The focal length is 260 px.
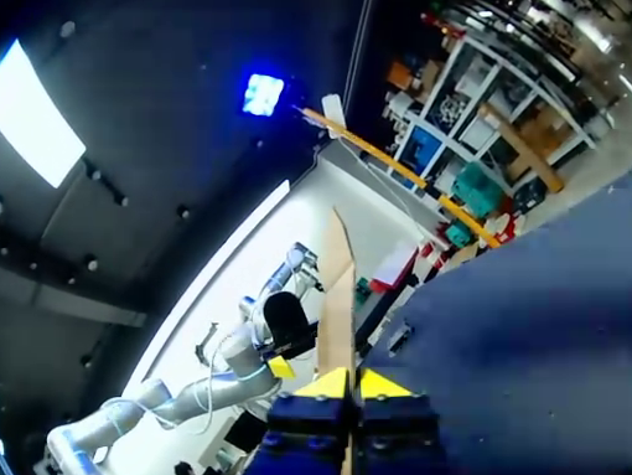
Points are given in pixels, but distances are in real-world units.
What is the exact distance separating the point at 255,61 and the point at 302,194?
2127mm

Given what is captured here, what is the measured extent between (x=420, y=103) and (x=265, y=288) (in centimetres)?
241.6

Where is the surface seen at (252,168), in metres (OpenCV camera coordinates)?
(-1.015, -1.099, 3.915)

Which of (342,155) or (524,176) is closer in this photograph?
(524,176)

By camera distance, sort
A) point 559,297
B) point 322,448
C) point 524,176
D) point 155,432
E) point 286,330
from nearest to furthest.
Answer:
point 322,448, point 559,297, point 286,330, point 524,176, point 155,432

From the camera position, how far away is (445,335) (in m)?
0.383

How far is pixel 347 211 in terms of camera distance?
3.842 metres

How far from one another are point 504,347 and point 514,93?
2.396 metres

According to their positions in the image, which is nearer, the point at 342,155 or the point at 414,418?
the point at 414,418

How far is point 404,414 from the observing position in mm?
62

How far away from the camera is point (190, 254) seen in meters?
3.546

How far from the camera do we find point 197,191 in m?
3.216

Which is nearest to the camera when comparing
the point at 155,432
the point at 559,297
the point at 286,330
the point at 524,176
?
the point at 559,297

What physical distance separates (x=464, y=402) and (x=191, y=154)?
323.0 centimetres

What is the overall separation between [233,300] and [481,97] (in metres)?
3.697

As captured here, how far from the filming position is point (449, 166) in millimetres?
2657

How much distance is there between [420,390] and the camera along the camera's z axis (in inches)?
12.59

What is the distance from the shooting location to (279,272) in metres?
1.493

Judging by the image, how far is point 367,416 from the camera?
0.210 feet

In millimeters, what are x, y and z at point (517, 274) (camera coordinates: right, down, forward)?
(288, 46, 290)

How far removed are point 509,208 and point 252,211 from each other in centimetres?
302.2

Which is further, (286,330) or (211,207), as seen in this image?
(211,207)

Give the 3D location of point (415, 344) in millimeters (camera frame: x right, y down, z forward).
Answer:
(205, 220, 477)
